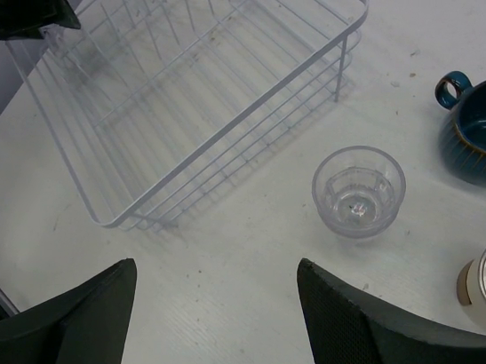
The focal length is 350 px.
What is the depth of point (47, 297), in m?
0.455
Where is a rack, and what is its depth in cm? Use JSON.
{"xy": [163, 98], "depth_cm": 48.2}
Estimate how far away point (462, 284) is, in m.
0.283
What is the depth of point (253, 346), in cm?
34.8
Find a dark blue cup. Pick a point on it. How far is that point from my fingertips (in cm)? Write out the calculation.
Where the fingertips would meet: at (214, 260), depth ≈ 14.9 cm
Dark blue cup: at (475, 133), depth ≈ 32.8 cm
Ahead = object depth - fingertip depth = 32.8 - 14.9 = 17.9 cm
Right of the fingertips ≈ 24.6 cm
Down from the fingertips ≈ -9.9 cm
Straight-line distance = √(ahead² + right² + down²) = √(17.9² + 24.6² + (-9.9)²) = 32.0 cm
